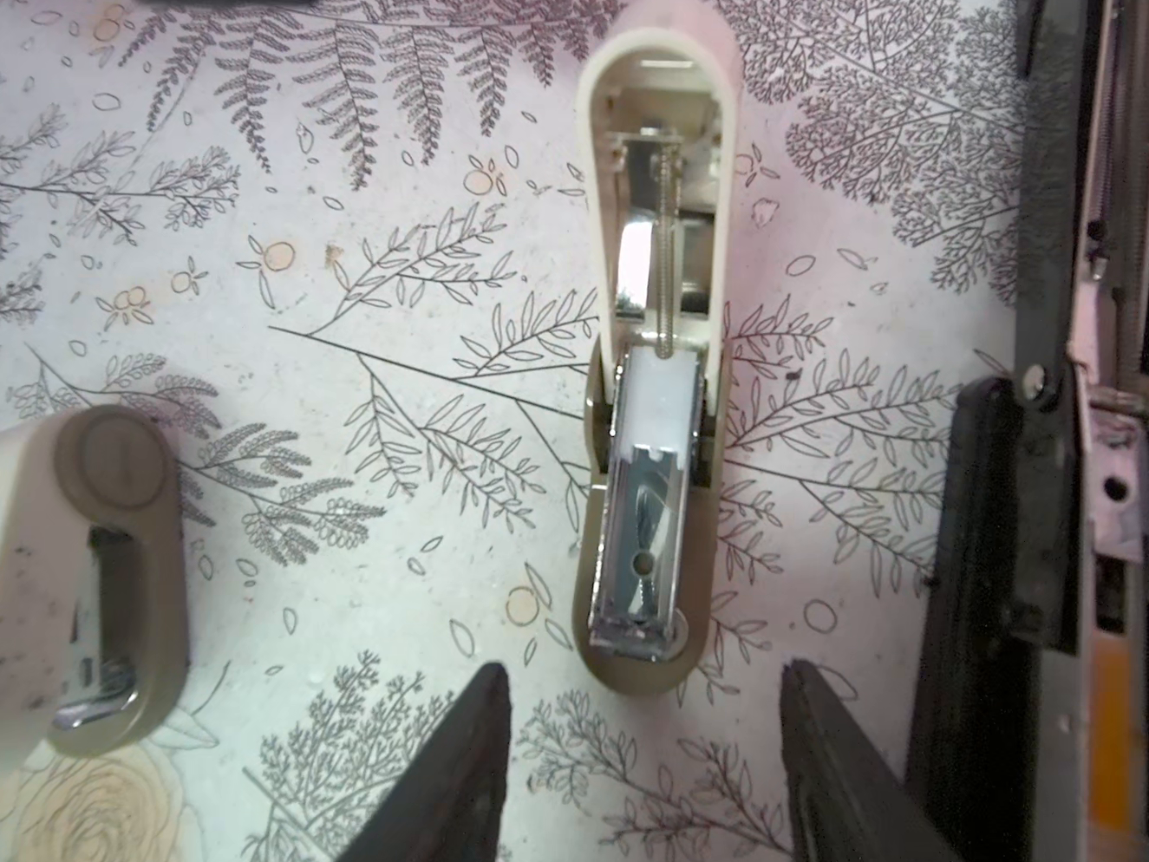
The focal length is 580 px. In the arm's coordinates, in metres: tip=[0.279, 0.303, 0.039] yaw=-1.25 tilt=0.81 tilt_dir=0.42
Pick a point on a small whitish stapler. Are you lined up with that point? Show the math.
Small whitish stapler: at (28, 627)
Going straight down, the gripper lands at: (648, 681)
Error right in the picture ~ -0.109 m
Error up in the picture ~ 0.011 m
Picture right, in the arm's axes = (cos(yaw), sin(yaw)) = (cos(-1.25), sin(-1.25)) = (0.315, -0.949)
Picture up, in the arm's axes = (-sin(yaw), cos(yaw)) = (0.949, 0.315)
Move = error right * picture right + error up * picture up = -0.109 * (0.315, -0.949) + 0.011 * (0.949, 0.315) = (-0.024, 0.107) m
Goal = tip + move = (0.279, 0.303) + (-0.024, 0.107) = (0.255, 0.410) m
Length of the move = sqrt((-0.024)**2 + 0.107**2) = 0.110 m
Lined up (within 0.02 m)? 0.110 >= 0.02, so no
